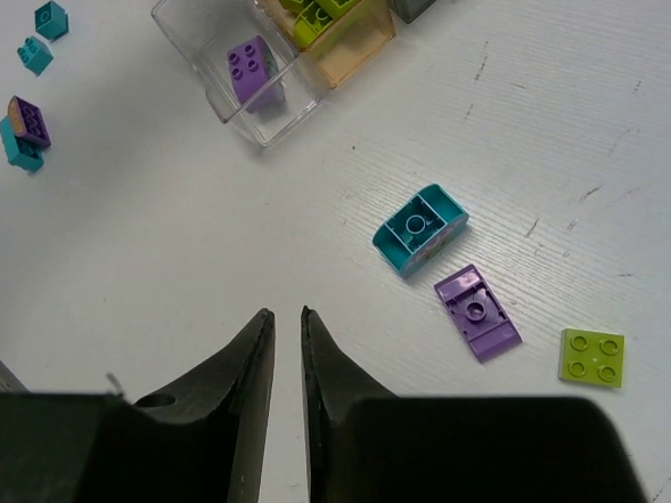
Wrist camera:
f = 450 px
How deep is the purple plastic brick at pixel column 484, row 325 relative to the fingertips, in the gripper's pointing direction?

About 8.0 cm.

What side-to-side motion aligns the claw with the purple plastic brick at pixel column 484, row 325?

Right by 12.6 cm.

